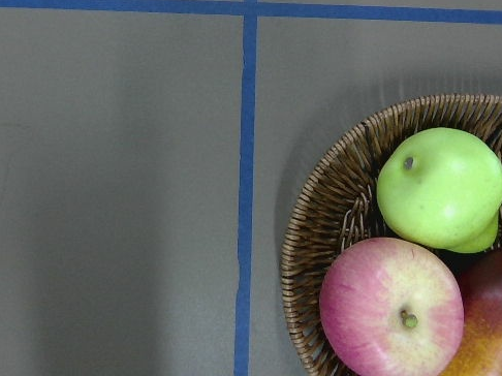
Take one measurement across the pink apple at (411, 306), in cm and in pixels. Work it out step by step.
True size: about 8.1 cm
Endpoints: (319, 306), (463, 306)
Apparent size = 463 - 319 = 144 px
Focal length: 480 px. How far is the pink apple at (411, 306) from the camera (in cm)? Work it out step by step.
Distance = focal length * true size / apparent size = 480 * 8.1 / 144 = 27.0 cm
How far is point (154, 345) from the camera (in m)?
0.336
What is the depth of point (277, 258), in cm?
34.3
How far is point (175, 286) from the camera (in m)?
0.338
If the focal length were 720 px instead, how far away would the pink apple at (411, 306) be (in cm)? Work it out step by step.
Distance = focal length * true size / apparent size = 720 * 8.1 / 144 = 40.5 cm
